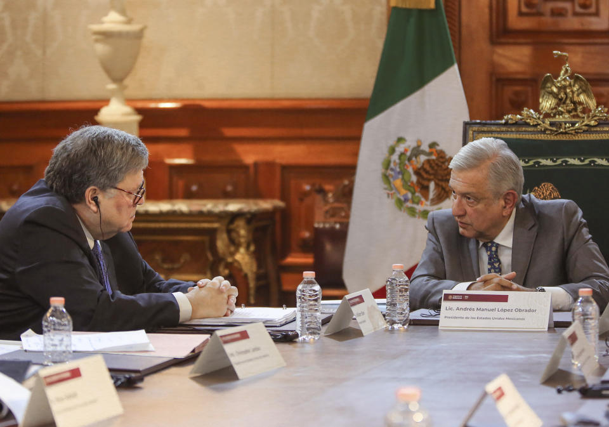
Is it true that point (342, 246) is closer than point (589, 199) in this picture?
No

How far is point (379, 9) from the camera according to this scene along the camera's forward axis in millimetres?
10055

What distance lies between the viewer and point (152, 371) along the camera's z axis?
3287 millimetres

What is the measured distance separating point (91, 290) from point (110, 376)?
122 cm

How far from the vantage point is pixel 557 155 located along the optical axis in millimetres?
6344

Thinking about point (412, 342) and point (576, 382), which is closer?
point (576, 382)

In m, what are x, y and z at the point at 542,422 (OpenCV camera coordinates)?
(0.38, 0.34, 2.53)

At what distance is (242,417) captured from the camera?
267cm

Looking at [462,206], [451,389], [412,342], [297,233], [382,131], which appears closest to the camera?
[451,389]

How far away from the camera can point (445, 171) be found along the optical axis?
840 cm

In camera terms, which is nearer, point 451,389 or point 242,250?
point 451,389

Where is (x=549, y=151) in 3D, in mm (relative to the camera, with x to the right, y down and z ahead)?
(993, -249, 6363)

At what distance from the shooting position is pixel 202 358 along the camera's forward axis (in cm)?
325

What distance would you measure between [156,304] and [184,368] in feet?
3.04

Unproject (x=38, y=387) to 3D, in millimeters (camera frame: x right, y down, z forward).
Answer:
(-429, 280, 2531)

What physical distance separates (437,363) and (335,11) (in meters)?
6.90

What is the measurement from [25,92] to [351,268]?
3255 mm

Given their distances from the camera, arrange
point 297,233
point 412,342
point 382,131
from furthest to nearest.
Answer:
point 297,233, point 382,131, point 412,342

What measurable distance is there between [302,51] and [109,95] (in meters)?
1.37

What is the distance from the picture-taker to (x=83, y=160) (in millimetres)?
4613

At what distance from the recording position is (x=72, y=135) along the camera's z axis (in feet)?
15.6

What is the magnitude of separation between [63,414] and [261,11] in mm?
7861

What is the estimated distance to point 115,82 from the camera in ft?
31.5
